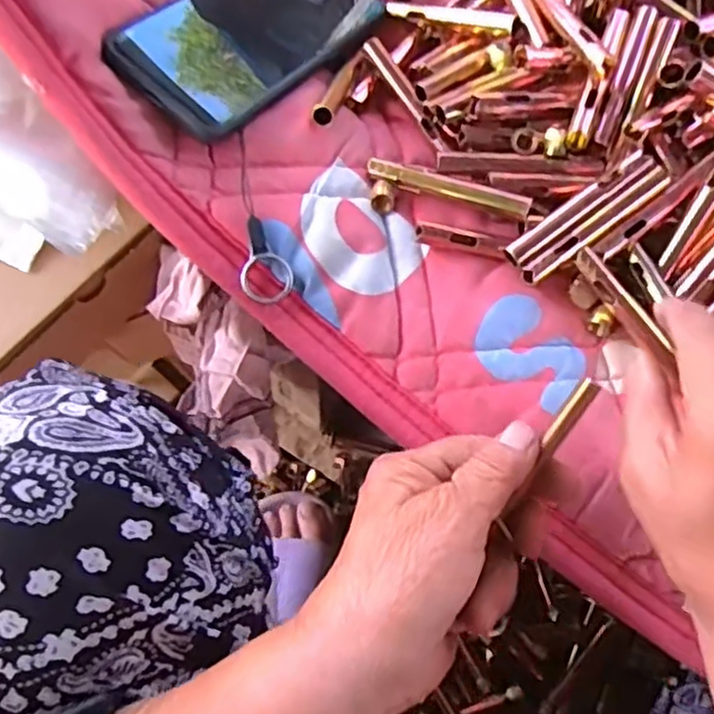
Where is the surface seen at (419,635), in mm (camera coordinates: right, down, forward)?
(21, 95, 231)

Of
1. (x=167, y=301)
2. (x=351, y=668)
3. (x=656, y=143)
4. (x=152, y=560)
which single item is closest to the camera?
(x=351, y=668)

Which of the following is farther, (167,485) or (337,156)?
(337,156)

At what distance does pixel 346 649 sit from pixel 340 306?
0.533 ft

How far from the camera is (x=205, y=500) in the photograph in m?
0.288

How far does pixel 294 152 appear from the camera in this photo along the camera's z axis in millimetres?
345

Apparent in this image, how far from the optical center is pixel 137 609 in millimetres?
249

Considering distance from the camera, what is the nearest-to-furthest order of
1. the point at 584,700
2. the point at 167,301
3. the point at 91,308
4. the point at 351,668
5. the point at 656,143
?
the point at 351,668
the point at 656,143
the point at 167,301
the point at 91,308
the point at 584,700

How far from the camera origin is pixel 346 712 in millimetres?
222

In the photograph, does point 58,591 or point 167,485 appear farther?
point 167,485

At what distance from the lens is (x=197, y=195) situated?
13.02 inches

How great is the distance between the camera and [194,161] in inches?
13.38

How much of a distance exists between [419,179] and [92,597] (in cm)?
23.5

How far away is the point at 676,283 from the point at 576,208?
0.064 metres

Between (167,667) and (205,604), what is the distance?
0.085ft

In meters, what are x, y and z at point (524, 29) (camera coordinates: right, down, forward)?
(0.091, -0.178, 0.369)

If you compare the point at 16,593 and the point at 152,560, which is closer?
the point at 16,593

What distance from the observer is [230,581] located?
0.283 m

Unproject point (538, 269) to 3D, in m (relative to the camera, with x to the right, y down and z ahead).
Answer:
(0.086, -0.041, 0.321)

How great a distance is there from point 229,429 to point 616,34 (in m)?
0.322

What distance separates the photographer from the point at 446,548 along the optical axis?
0.229 m

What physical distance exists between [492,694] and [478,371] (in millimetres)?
376

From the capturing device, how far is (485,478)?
0.808 feet
